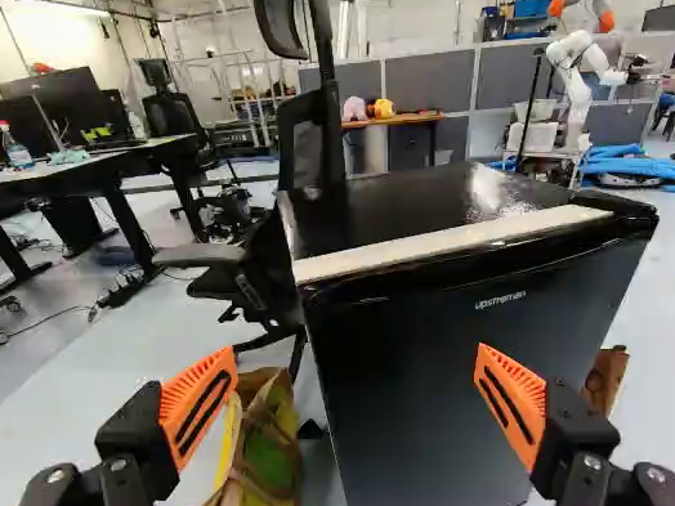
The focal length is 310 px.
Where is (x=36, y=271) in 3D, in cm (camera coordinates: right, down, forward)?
(-237.0, 14.9, 249.7)

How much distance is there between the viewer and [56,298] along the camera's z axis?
6.819ft

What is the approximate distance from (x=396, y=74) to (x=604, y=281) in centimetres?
310.7

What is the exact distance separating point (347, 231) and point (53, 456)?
4.509 ft

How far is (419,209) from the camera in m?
0.482

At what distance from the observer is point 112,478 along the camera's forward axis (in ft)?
0.312

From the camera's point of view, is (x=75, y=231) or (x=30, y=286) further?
(x=75, y=231)

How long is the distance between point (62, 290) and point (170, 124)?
4.562ft

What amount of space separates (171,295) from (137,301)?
20.5 cm

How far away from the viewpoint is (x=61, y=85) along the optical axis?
67.77 inches

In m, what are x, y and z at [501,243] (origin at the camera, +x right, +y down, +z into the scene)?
(0.192, -0.010, 0.352)

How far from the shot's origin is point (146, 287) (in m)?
2.041

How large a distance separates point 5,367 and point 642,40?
5.089 m

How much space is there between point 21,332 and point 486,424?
2.409 meters

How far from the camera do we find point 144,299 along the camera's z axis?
1.909 metres

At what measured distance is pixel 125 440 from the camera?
106 millimetres

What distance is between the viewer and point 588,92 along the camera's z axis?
7.146 feet

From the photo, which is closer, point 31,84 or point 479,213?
point 479,213

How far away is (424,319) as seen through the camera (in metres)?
0.344

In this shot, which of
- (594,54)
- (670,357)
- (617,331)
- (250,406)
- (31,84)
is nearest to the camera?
(250,406)

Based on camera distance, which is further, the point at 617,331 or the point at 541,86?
the point at 541,86

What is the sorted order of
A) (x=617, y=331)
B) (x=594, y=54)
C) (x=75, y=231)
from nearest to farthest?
1. (x=617, y=331)
2. (x=594, y=54)
3. (x=75, y=231)

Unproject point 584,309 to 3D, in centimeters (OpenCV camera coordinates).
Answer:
(34.6, 7.9, 40.5)
